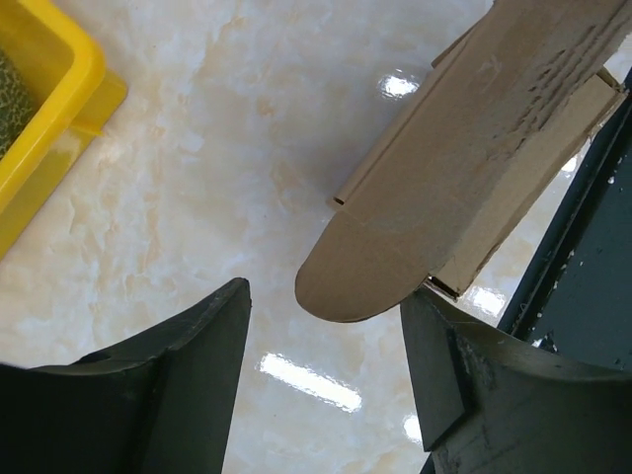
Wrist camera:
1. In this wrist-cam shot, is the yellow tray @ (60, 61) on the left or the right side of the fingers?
Left for the yellow tray @ (60, 61).
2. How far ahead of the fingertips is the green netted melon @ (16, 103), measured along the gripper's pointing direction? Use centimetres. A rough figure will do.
I'd say 12 centimetres.
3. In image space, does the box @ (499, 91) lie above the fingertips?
Yes.
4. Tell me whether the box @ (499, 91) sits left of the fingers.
no
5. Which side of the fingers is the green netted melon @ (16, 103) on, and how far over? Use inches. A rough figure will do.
Something like 7 inches to the left.
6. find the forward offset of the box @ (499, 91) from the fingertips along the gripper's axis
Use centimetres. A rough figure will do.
4 centimetres along the approach axis.
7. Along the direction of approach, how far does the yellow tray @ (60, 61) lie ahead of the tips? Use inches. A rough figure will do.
That'd be 7 inches.
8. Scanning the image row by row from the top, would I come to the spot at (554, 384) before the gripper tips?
No.
